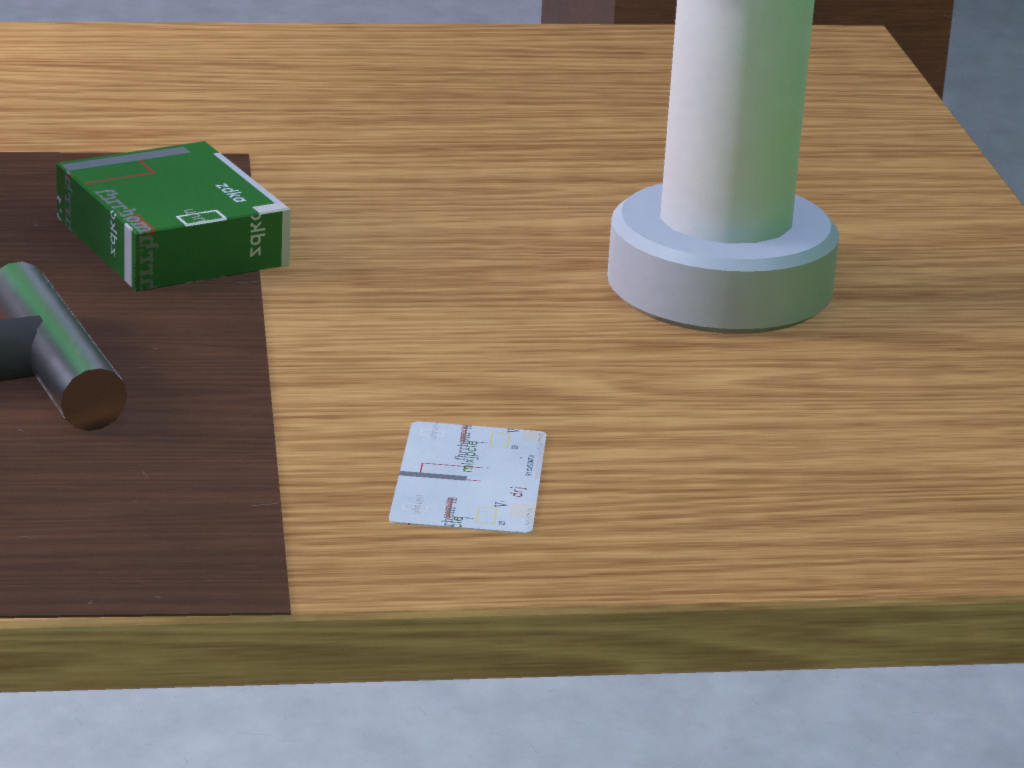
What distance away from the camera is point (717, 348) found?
126.5 cm

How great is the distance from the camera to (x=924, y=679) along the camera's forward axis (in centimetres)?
245.9

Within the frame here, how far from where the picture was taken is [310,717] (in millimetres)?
2357

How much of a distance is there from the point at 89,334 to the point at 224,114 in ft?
0.901

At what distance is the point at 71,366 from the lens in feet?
3.793

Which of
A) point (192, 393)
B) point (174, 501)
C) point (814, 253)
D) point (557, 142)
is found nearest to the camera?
point (174, 501)

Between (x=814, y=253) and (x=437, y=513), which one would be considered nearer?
(x=437, y=513)

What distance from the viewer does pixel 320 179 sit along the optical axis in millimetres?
1417

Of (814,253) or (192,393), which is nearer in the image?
(192,393)

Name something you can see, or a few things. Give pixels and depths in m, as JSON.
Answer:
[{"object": "card", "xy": [469, 478], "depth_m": 1.142}]

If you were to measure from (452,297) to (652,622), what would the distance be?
277 mm

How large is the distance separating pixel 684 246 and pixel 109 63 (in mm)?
411

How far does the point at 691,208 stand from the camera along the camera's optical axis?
1279mm

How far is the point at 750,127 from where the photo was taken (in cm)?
125.8

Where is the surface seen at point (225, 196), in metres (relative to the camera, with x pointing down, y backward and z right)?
(-0.083, -1.314, -0.127)

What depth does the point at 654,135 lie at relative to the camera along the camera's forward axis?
4.903 ft

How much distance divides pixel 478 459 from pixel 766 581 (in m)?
0.137

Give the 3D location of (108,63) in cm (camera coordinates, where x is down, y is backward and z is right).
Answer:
(-16.7, -155.0, -21.1)
